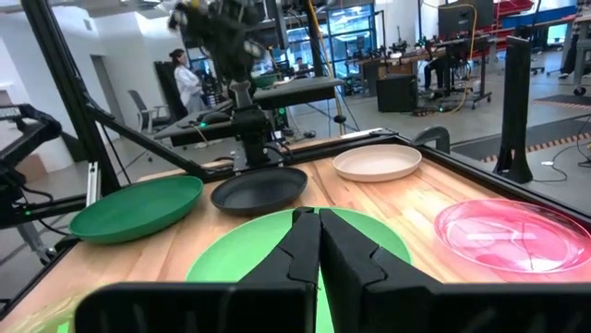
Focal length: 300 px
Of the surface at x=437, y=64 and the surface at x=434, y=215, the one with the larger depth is the surface at x=437, y=64.
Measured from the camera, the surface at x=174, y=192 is 0.68 metres away.
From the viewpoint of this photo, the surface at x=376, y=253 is 0.07 metres away.
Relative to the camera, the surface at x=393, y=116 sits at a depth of 4.43 metres.
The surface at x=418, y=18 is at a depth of 4.74 metres.
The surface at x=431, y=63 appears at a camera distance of 4.47 metres.
